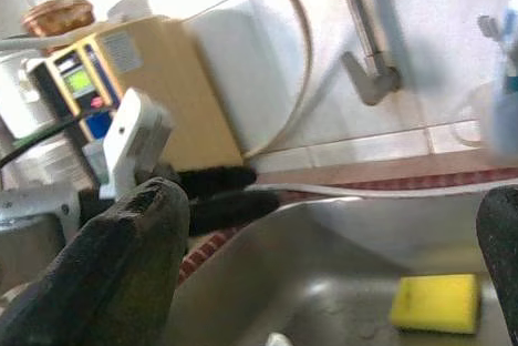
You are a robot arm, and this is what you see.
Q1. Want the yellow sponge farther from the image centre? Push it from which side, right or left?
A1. Left

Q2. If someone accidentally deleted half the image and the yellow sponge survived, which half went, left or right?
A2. Left

